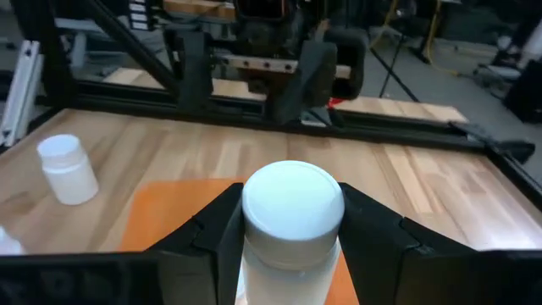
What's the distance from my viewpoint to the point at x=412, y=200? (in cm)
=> Roughly 36.6 centimeters.
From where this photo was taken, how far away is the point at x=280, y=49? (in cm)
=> Roughly 25.1 centimeters.
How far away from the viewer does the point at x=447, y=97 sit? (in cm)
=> Roughly 278.7 centimeters.
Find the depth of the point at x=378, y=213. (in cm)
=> About 7.8 centimeters from the camera.
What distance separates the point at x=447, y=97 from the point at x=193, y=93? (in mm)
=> They're about 3214 millimeters apart.
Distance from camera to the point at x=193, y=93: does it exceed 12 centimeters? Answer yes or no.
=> Yes.
